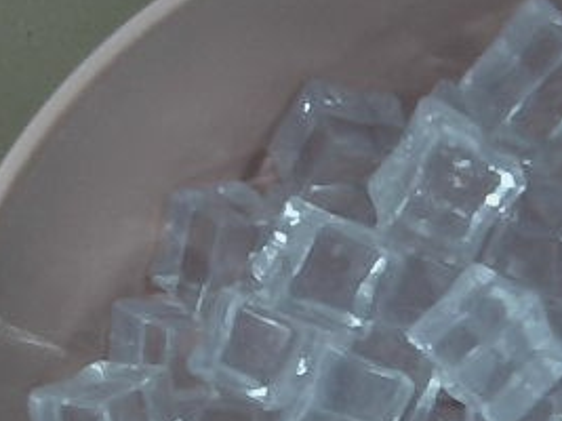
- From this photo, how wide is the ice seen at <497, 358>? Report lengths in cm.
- 2.7 centimetres
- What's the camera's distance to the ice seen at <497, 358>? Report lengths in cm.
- 19.5 centimetres
